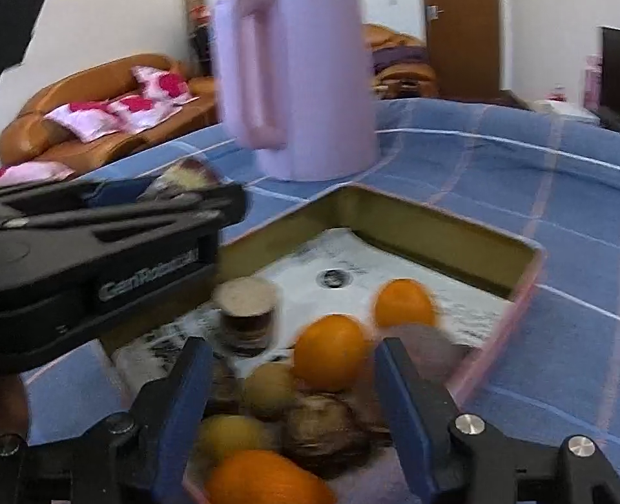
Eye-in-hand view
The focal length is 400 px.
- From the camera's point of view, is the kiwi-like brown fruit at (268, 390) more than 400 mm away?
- no
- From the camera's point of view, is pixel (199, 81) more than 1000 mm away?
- yes
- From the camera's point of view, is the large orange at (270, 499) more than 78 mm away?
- yes
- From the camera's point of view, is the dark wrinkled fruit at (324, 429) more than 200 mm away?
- no
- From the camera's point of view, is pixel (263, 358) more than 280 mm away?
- no
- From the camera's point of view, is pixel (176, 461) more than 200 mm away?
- no
